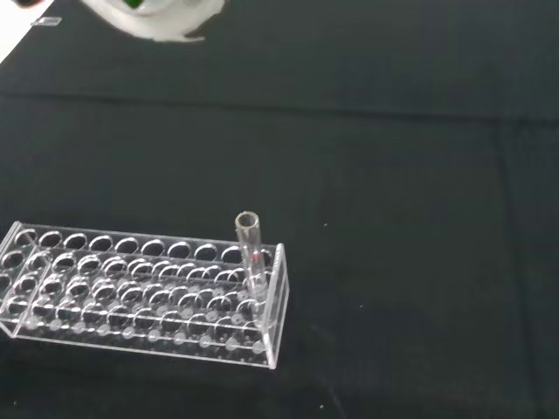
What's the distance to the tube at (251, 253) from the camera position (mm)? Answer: 385 mm.
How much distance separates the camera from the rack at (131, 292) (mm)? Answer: 473 mm.
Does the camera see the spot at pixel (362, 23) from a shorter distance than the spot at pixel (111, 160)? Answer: No.
